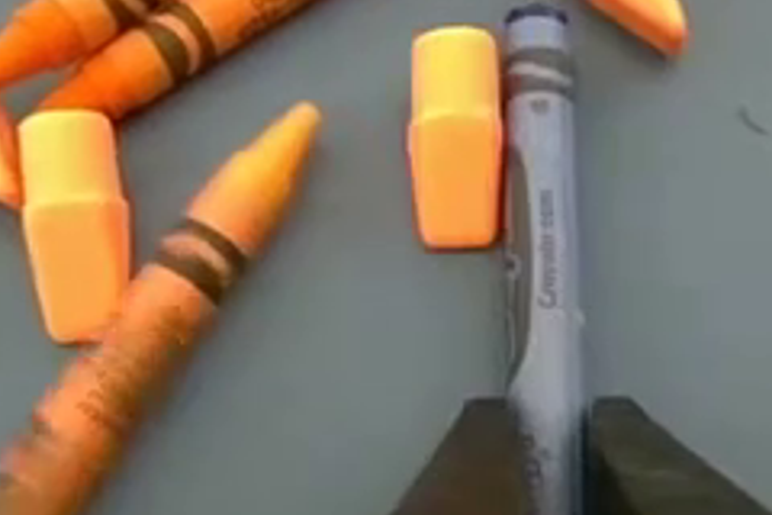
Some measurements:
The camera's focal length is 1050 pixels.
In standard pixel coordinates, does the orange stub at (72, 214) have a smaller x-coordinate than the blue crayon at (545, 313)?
yes
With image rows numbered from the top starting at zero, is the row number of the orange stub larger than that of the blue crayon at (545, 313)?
no
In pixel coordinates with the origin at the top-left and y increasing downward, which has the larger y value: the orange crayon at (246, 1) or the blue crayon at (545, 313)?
the blue crayon
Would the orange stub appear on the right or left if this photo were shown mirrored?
right
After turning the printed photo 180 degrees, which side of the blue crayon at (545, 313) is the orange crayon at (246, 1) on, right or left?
right
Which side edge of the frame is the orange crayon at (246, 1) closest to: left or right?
left
